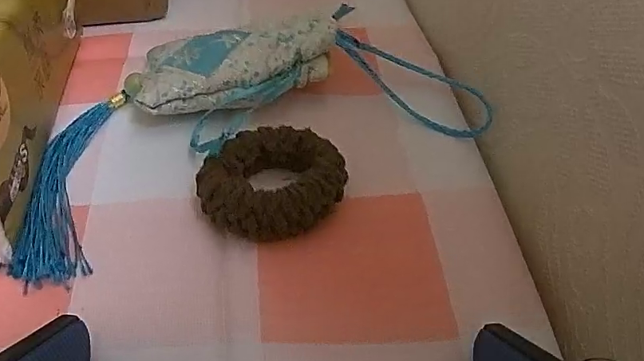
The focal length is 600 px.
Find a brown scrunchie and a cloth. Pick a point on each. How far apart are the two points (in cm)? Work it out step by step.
Brown scrunchie: at (262, 215), depth ≈ 17.4 cm
Cloth: at (310, 359), depth ≈ 15.2 cm
Difference across the image ≈ 3.9 cm
Depth difference = 17.4 - 15.2 = 2.2 cm
Total distance = √(difference across the image² + depth difference²) = √(3.9² + 2.2²) = 4.5 cm
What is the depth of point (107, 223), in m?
0.18
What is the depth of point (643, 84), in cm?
12.9
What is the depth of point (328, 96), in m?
0.24
